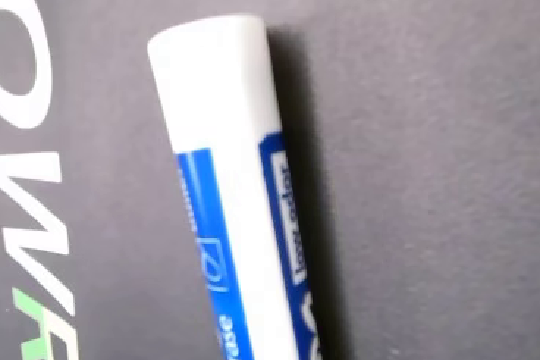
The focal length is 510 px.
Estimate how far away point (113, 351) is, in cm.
14.7
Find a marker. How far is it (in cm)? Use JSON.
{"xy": [213, 71], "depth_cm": 7.6}
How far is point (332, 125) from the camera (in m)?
0.082
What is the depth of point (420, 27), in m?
0.069
